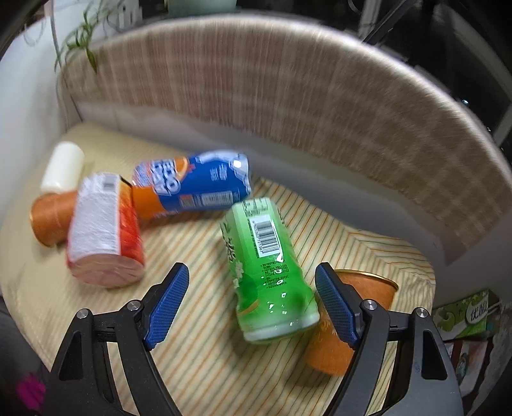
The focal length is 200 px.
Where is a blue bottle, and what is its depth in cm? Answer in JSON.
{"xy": [195, 186], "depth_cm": 17.8}
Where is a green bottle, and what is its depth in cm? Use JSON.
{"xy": [269, 272], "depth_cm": 13.7}
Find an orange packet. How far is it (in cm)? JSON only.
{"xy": [106, 234], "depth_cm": 12.4}
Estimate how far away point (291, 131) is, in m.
0.192
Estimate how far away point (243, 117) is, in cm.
20.4
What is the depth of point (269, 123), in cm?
19.7
